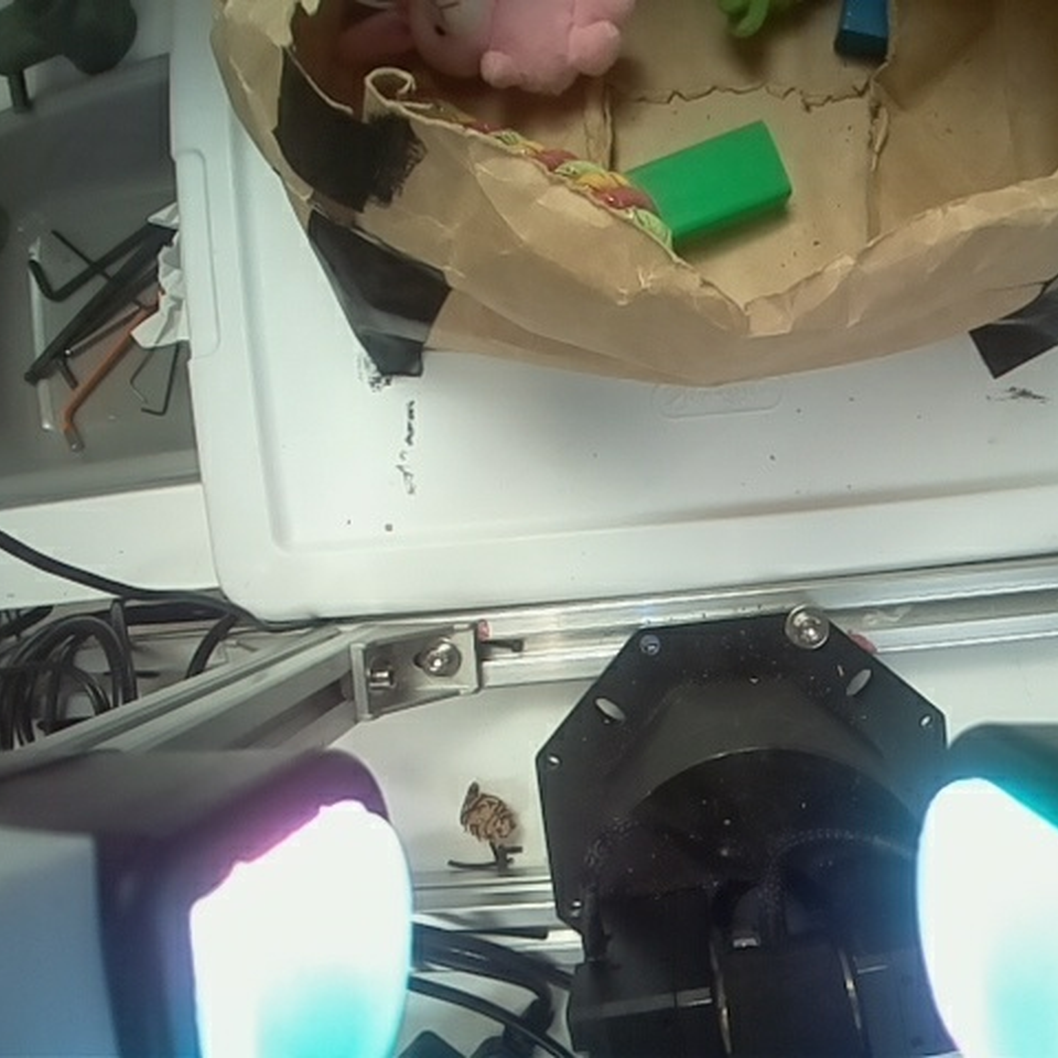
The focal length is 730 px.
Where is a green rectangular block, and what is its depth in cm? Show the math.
Position in the image: (721, 181)
Endpoints: (657, 206), (781, 159)
Apparent span = sqrt((781 - 657)^2 + (206 - 159)^2) = 133 px
Physical span ≈ 4.9 cm
Distance = focal length * physical span / apparent span = 730 * 4.9 / 133 = 26.9 cm
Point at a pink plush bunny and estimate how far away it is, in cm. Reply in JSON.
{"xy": [534, 45], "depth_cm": 25.3}
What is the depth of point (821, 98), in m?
0.269
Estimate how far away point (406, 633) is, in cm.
27.6
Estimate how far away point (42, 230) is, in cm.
37.0
